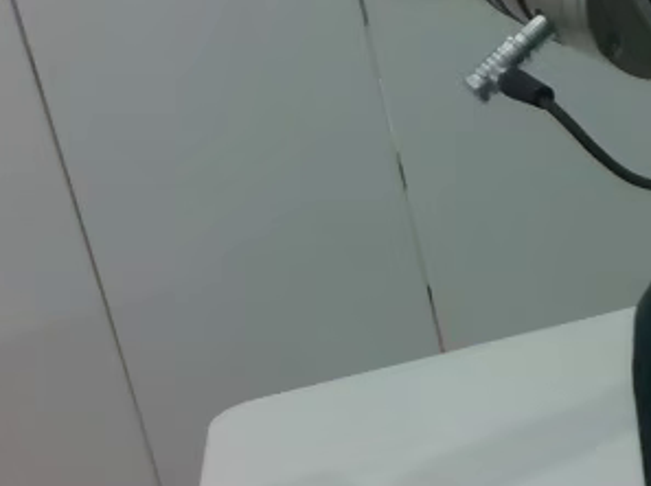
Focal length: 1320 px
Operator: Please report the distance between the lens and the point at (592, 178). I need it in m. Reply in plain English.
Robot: In this image, the depth of the point at (592, 178) is roughly 1.59 m.
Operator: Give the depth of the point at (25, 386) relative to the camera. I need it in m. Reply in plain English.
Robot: The distance from the camera to the point at (25, 386) is 1.71 m.
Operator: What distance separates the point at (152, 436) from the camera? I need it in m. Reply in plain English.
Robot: The camera sees the point at (152, 436) at a depth of 1.72 m.
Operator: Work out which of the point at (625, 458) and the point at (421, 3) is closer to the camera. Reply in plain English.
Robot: Of the point at (625, 458) and the point at (421, 3), the camera is closer to the point at (625, 458).
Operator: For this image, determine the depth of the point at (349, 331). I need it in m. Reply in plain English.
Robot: Measured from the camera, the point at (349, 331) is 1.67 m away.
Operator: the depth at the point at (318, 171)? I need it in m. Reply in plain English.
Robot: Relative to the camera, the point at (318, 171) sits at a depth of 1.61 m.
